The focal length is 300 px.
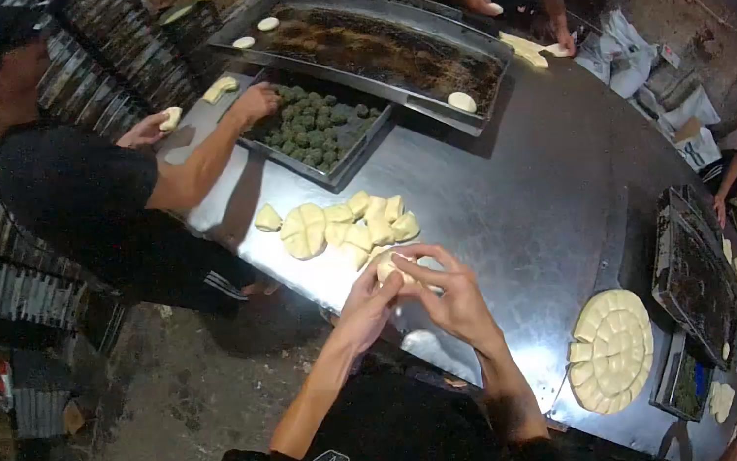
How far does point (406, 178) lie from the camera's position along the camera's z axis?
0.672 meters

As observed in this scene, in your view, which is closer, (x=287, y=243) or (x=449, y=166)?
(x=287, y=243)

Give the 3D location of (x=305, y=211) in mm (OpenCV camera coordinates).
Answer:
(-132, -42, 627)

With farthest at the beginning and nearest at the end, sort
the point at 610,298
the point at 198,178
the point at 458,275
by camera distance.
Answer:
1. the point at 610,298
2. the point at 198,178
3. the point at 458,275

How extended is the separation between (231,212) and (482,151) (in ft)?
1.989

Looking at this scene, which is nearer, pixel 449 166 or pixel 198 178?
pixel 198 178

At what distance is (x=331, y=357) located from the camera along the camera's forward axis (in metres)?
0.371

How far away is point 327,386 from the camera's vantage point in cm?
36.6

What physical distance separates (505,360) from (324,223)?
1.392ft

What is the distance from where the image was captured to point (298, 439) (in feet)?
1.127

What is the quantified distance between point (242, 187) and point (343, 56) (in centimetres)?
42.9

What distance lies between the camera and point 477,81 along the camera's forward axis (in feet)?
2.283

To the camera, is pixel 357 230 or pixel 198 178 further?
pixel 357 230

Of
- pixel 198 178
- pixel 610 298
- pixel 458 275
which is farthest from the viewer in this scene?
pixel 610 298

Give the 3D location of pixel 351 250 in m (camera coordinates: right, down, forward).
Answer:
(-0.035, 0.040, 0.609)

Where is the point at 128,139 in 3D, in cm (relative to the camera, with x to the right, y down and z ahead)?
(-62.9, -26.1, 59.2)

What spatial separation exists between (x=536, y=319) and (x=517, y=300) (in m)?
0.062

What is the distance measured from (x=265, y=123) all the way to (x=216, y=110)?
23.5 cm

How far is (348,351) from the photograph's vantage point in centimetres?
37.8

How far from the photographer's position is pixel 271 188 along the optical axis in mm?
663

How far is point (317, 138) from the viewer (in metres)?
0.689

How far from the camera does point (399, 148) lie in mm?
700

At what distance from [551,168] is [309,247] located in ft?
2.047
